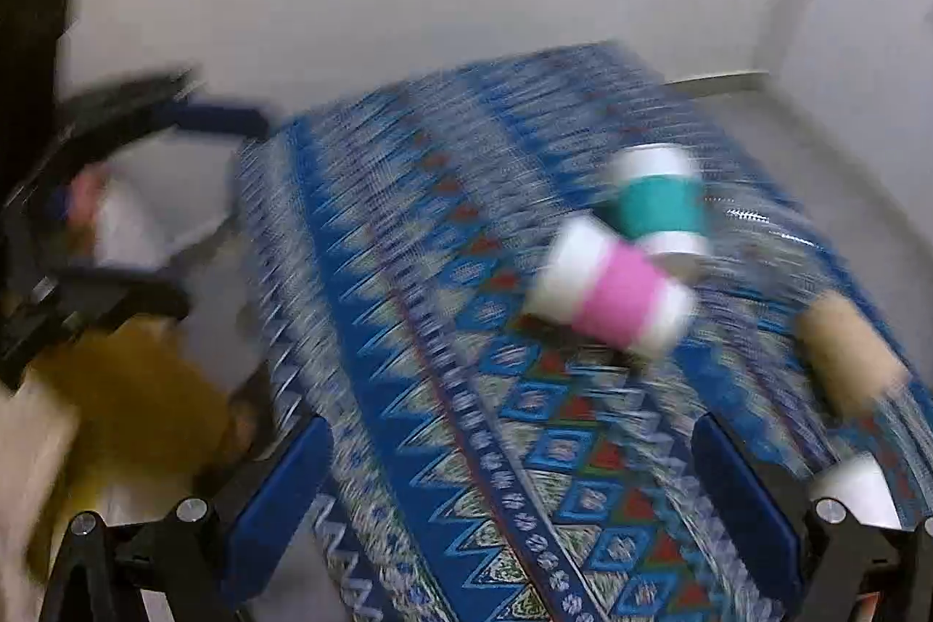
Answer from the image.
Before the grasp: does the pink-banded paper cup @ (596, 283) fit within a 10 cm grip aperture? Yes.
